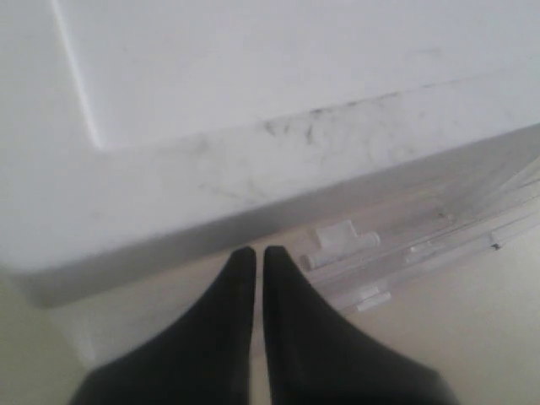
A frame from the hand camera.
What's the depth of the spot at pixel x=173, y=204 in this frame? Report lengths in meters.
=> 0.062 m or so.
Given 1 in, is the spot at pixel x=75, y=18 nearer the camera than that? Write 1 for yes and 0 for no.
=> 0
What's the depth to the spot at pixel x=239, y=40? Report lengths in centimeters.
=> About 8.8 cm.
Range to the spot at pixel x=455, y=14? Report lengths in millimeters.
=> The camera is 110 mm from the spot at pixel x=455, y=14.
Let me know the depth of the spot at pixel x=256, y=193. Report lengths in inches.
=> The depth is 2.6 in.
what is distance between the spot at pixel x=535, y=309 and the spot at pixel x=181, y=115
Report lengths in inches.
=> Roughly 13.4 in.
